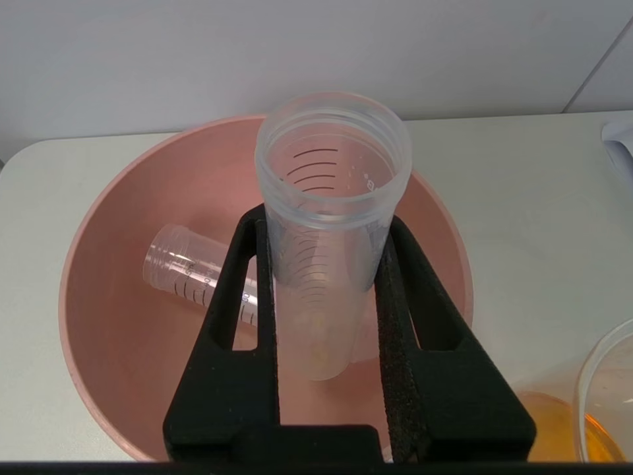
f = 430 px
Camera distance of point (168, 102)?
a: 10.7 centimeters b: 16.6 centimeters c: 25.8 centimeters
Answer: c
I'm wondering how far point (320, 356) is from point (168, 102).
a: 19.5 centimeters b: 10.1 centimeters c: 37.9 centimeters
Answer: a
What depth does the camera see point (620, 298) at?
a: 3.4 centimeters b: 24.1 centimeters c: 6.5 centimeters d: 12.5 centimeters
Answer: b
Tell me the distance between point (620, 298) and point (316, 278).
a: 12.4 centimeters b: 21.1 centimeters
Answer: b
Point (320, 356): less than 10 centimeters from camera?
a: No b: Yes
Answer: a
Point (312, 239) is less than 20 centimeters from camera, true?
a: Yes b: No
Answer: a
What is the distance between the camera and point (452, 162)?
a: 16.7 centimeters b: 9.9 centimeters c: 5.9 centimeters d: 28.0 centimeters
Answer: d
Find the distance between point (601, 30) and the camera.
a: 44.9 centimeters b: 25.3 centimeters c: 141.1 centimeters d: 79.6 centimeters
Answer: b
